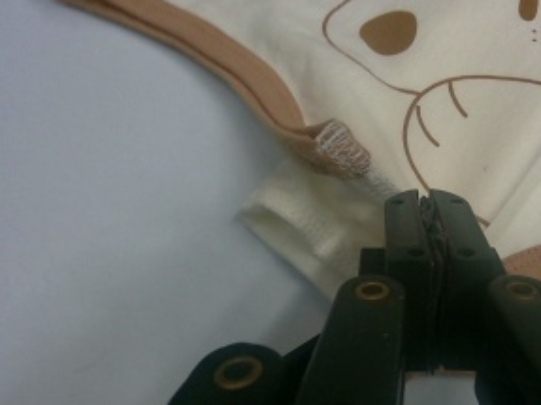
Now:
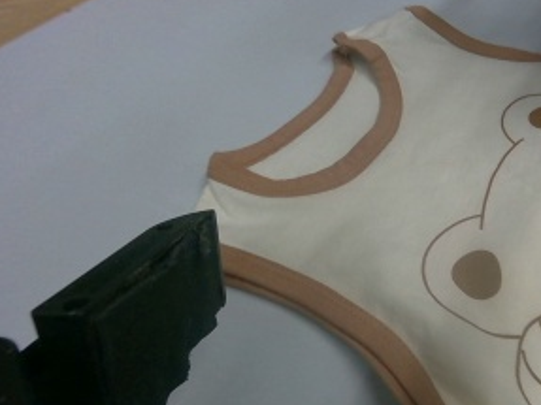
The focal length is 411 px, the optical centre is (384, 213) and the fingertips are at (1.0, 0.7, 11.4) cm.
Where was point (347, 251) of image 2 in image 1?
out of view
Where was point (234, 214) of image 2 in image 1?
out of view
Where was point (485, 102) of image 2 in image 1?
out of view
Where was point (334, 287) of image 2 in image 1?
[216, 22]
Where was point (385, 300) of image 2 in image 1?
[271, 35]
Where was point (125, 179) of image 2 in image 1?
out of view
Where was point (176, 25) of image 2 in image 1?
out of view
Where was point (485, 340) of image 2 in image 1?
[377, 87]
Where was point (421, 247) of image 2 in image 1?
[333, 2]
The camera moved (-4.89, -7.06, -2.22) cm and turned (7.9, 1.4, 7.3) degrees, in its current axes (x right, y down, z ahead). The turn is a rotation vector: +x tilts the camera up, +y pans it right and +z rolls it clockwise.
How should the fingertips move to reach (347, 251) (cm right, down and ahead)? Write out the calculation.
Same point in image 1: out of view, so can't triangulate
Estimated depth ~ 18.3 cm
Right of the camera = (x - centre x) * depth / focal length = (347 - 384) * 18.3 / 411 = -1.6 cm
Down from the camera = (y - centre y) * depth / focal length = (251 - 213) * 18.3 / 411 = 1.7 cm
From the fingertips = (right, down, depth) - fingertips = (-1.6, 1.7, 18.3) - (1.0, 0.7, 11.4) = (-2.6, 1.0, 6.9) cm
Between the fingers? no
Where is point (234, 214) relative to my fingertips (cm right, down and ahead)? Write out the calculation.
Same point in image 1: out of view, so can't triangulate
Estimated depth ~ 19.2 cm
Right of the camera = (x - centre x) * depth / focal length = (234 - 384) * 19.2 / 411 = -7.0 cm
Down from the camera = (y - centre y) * depth / focal length = (214 - 213) * 19.2 / 411 = 0.0 cm
From the fingertips = (right, down, depth) - fingertips = (-7.0, 0.0, 19.2) - (1.0, 0.7, 11.4) = (-8.0, -0.7, 7.8) cm
Between the fingers? no
